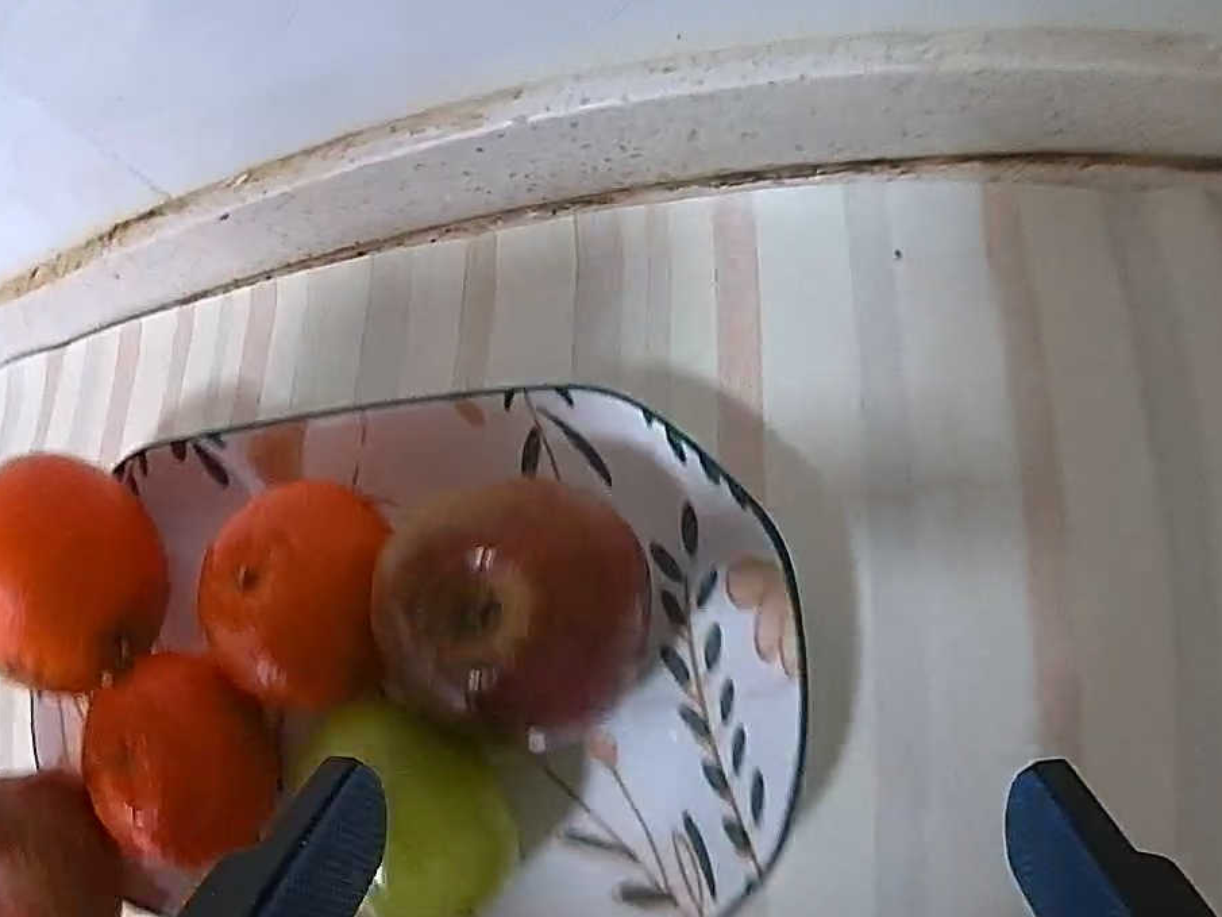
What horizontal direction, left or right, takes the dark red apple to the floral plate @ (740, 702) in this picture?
Right.
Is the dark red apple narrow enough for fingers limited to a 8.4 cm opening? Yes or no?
Yes.
